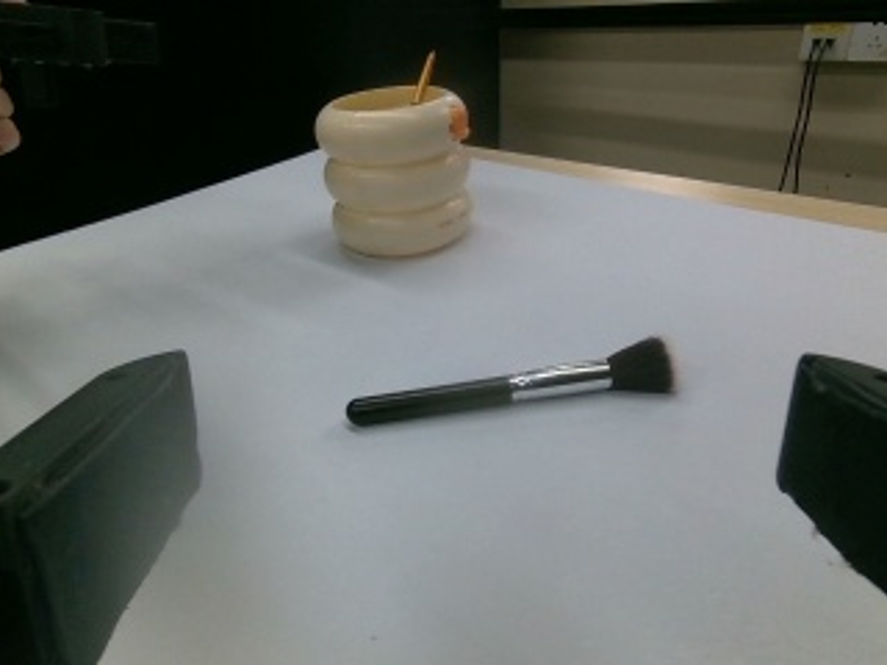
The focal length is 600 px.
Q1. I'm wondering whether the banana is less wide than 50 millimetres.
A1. no banana in view

Q2. Locate a black makeup brush with one point.
A2. (511, 383)

Q3. How broad is the cream ribbed holder?
A3. approx. 95 millimetres

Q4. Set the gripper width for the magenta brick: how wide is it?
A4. can't see any magenta brick

